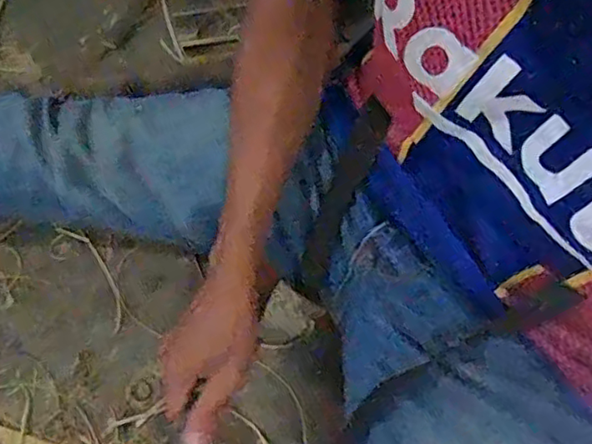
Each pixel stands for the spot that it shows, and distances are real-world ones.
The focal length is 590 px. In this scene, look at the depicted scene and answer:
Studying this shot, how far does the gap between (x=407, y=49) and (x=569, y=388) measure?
0.238 m

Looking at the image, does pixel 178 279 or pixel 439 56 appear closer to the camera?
pixel 439 56

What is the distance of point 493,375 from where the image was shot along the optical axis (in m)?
0.418

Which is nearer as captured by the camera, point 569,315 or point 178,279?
point 569,315

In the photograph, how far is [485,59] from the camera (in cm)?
30.1

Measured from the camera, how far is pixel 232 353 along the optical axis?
1.573 feet

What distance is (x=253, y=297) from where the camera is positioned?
484 mm

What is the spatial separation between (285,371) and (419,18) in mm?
413

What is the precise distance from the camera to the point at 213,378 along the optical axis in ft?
1.568

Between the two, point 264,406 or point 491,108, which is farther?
point 264,406

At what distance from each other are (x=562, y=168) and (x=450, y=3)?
0.096m

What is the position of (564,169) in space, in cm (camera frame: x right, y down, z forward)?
(12.5, -2.6, 31.0)

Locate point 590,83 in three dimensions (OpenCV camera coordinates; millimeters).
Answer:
(122, -60, 274)

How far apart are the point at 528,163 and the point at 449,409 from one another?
189mm

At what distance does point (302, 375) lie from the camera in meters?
0.624

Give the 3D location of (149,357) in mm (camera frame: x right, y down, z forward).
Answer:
(-156, 143, 615)

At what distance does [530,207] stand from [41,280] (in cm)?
51.0

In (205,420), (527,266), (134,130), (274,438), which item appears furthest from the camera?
(274,438)

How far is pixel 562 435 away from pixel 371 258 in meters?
0.158

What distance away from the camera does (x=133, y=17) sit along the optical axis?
81.3cm

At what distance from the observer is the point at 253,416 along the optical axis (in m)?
0.603

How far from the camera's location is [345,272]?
475 mm

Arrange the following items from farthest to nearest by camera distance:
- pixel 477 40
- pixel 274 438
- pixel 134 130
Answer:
1. pixel 274 438
2. pixel 134 130
3. pixel 477 40
